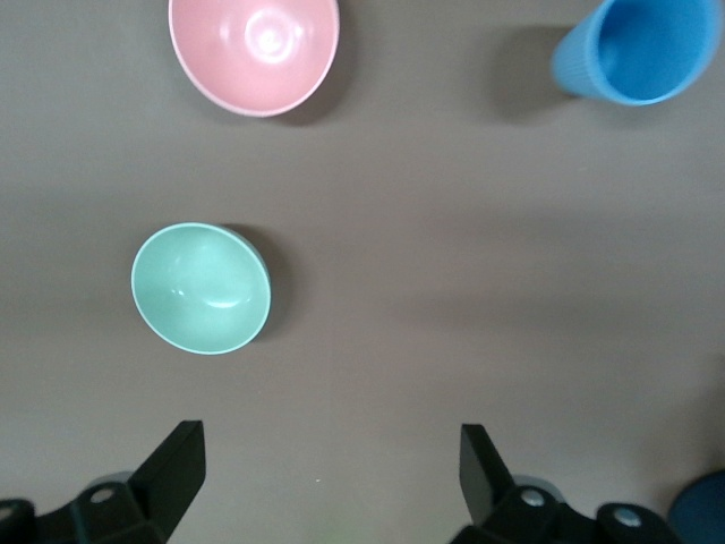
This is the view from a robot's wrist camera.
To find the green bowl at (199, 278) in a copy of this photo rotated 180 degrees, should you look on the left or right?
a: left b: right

b

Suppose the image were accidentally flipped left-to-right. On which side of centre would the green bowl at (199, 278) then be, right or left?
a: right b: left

a

